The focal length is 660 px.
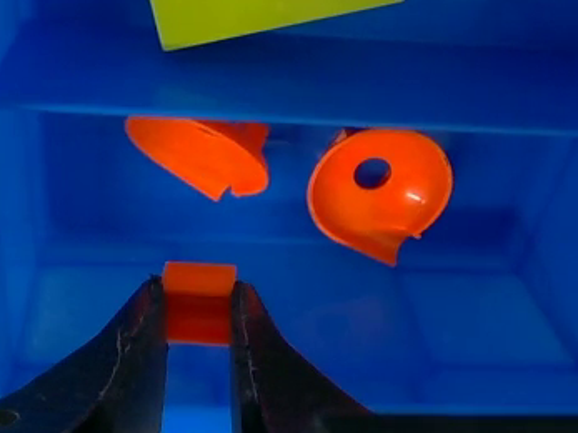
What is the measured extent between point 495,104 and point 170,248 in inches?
4.79

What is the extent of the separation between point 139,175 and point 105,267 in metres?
0.03

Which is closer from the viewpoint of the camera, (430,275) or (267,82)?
(267,82)

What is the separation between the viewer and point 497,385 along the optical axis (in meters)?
0.21

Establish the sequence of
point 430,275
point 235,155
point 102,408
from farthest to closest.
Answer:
point 430,275 > point 235,155 > point 102,408

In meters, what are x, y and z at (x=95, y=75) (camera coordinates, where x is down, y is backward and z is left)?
(-0.036, -0.161, 0.049)

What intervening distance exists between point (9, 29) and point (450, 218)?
17.1 centimetres

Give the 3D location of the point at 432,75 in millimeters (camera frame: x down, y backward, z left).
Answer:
(-40, -190, -40)

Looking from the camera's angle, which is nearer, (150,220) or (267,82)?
(267,82)

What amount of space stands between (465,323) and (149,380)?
149mm

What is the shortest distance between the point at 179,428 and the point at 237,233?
0.08 meters

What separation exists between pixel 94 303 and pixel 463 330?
0.12m

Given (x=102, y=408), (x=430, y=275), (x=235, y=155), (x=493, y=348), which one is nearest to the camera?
(x=102, y=408)

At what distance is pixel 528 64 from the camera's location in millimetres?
207

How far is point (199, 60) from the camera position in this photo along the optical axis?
0.584 feet

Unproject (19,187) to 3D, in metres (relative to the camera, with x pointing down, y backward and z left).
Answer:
(-0.008, -0.182, 0.078)

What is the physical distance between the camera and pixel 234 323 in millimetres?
118

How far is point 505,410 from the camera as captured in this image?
0.662 ft

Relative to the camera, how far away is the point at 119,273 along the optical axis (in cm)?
22.4

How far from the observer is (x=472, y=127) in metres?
0.17

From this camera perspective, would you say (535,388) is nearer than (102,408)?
No

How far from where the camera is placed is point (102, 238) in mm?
235

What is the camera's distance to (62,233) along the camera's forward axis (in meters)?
0.23
